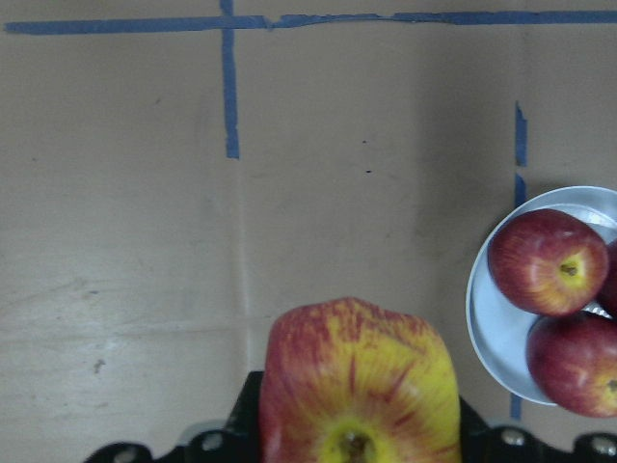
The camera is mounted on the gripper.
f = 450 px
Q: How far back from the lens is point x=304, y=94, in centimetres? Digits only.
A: 34.9
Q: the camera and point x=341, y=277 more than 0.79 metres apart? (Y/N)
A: N
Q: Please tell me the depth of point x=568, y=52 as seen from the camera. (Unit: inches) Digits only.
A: 14.2
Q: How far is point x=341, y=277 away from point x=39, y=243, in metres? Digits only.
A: 0.239
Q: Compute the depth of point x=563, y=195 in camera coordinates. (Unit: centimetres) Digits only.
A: 35.7
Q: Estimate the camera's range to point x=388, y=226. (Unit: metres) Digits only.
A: 0.365
